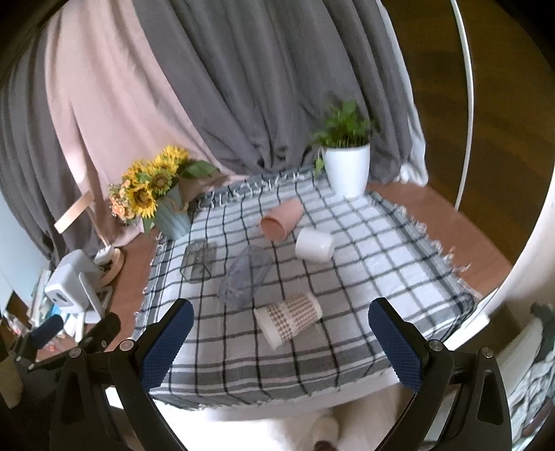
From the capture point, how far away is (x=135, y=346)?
6.3 cm

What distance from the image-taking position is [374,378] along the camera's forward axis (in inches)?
13.11

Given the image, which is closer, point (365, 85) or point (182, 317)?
point (182, 317)

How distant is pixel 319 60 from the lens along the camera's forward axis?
43.6 centimetres

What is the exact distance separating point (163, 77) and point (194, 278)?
641 millimetres

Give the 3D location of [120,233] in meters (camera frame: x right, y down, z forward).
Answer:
(-0.676, -0.020, 0.719)

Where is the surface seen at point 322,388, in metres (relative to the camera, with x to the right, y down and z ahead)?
(0.070, 0.246, 0.283)

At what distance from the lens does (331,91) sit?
0.50 meters

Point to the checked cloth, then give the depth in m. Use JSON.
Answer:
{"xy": [364, 263], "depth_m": 0.406}

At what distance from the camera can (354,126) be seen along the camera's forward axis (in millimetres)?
450

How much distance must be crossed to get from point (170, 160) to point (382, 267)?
594 mm

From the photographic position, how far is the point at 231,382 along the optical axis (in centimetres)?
28.1

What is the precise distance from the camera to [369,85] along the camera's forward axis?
43.6 centimetres

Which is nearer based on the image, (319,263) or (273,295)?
(273,295)

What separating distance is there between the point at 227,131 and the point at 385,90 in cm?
48.4

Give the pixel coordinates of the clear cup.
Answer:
(245, 277)

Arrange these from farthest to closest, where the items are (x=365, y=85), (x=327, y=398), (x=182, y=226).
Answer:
1. (x=182, y=226)
2. (x=365, y=85)
3. (x=327, y=398)

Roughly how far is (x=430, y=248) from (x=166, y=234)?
0.73 meters

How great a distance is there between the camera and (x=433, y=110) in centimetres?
40.0
